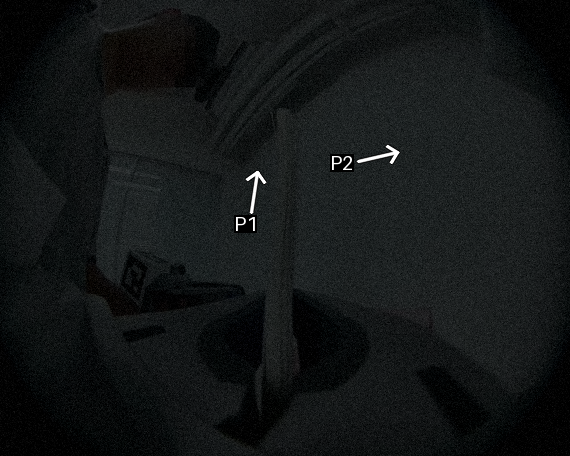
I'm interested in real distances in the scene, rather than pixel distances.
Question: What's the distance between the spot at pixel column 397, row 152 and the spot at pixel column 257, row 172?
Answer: 128.5 cm

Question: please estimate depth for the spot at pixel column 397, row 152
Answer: 48.8 cm

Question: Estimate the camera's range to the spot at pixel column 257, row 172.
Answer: 141.8 cm

